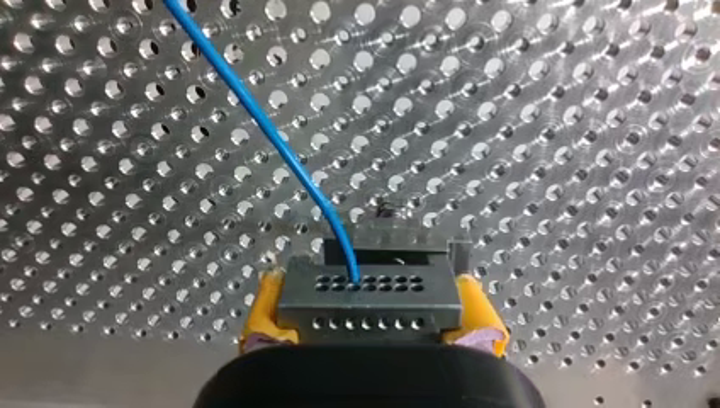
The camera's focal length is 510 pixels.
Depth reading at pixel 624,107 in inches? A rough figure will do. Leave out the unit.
9
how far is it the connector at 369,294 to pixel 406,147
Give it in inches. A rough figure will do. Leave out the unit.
6
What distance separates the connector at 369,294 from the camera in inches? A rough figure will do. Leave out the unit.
5
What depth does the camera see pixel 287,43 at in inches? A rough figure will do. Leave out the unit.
9
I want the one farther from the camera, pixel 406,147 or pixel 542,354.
pixel 542,354
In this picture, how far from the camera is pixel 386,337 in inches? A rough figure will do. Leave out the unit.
5
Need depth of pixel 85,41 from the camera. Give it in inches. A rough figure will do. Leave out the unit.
9
